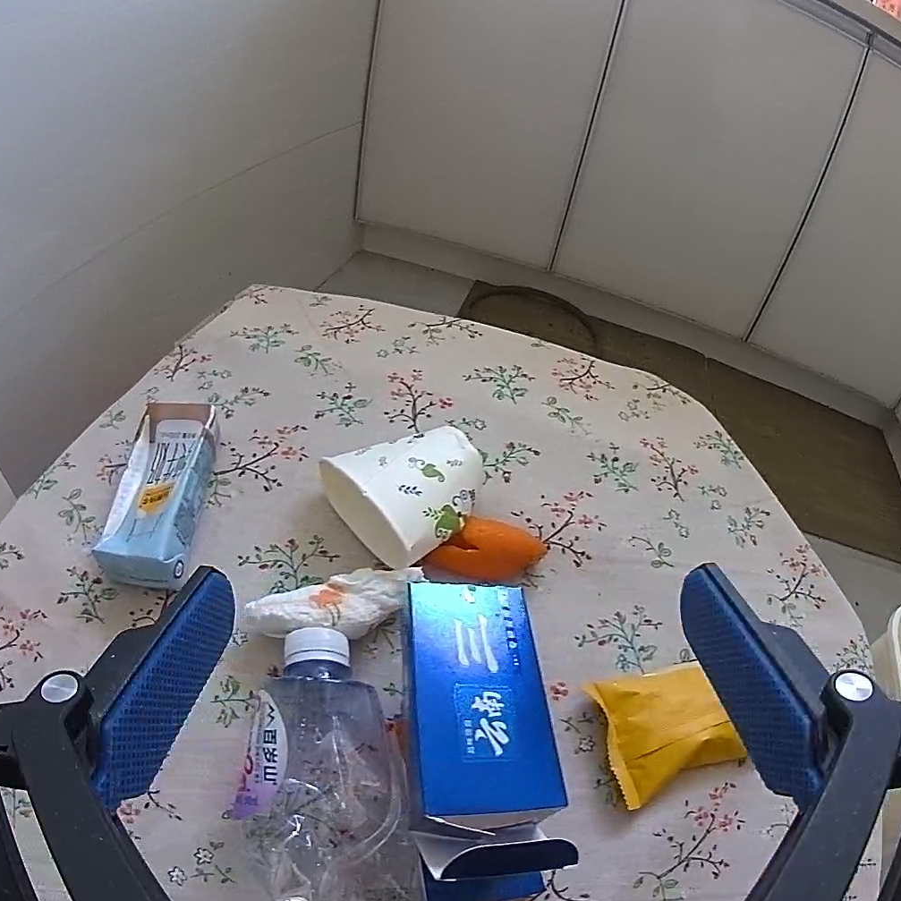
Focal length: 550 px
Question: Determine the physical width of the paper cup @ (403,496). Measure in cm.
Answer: roughly 8.5 centimeters

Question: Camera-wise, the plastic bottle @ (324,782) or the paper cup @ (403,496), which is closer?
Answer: The plastic bottle is nearer the lens.

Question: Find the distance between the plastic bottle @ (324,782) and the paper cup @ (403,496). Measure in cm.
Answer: Somewhere around 15.5 centimeters.

